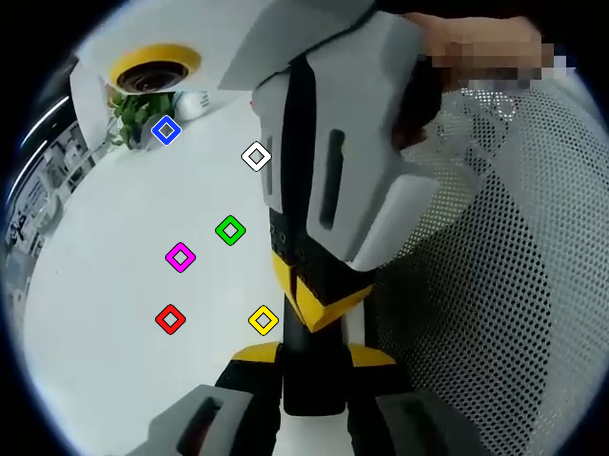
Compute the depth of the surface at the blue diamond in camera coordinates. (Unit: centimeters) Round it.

About 37 centimetres.

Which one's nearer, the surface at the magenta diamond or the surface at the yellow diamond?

The surface at the yellow diamond.

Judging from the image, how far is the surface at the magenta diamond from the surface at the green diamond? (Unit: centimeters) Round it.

About 6 centimetres.

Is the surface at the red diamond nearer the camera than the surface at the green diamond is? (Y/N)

Y.

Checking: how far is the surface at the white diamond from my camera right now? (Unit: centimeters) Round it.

About 27 centimetres.

